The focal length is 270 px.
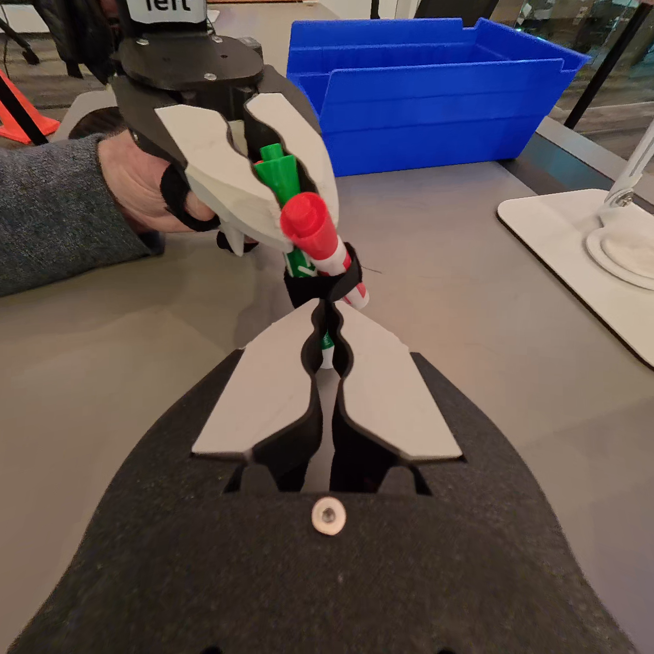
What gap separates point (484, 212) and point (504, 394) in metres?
0.217

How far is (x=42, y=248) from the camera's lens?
20.5 centimetres

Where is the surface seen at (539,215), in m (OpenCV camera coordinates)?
(0.229, -0.120, 0.296)

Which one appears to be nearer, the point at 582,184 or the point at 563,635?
the point at 563,635

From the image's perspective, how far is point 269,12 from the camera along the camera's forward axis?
1141 millimetres

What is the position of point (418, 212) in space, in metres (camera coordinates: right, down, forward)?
(0.100, -0.125, 0.301)

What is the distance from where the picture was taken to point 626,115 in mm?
2387

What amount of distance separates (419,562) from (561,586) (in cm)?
2.4

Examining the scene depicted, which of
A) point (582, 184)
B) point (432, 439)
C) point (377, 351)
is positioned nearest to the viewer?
point (432, 439)

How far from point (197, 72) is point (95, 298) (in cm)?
18.2

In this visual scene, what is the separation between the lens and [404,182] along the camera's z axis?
33.7cm

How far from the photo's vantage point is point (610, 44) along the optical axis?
10.597 feet

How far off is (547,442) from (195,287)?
27.5 centimetres

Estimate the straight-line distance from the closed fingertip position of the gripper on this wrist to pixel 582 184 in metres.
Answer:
0.412

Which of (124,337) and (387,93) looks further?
(387,93)

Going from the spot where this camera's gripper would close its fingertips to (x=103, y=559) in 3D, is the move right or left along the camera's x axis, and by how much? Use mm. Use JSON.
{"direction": "left", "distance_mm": 39}

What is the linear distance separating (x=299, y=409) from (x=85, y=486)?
160 mm

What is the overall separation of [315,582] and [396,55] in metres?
0.581

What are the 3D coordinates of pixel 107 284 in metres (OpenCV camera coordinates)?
(-0.185, -0.036, 0.232)

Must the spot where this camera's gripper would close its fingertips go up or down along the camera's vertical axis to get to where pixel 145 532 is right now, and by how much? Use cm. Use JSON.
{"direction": "down", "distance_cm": 4.8}

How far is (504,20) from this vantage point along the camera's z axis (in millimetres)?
3322

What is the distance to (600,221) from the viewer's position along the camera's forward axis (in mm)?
291

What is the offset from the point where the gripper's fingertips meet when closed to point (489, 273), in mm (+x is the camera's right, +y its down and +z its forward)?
(148, -39, 108)

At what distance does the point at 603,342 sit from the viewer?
0.692 ft

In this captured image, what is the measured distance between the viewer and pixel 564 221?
0.290m

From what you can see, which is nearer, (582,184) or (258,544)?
(258,544)

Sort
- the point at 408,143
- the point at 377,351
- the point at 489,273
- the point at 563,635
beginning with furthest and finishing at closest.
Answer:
the point at 408,143
the point at 489,273
the point at 377,351
the point at 563,635
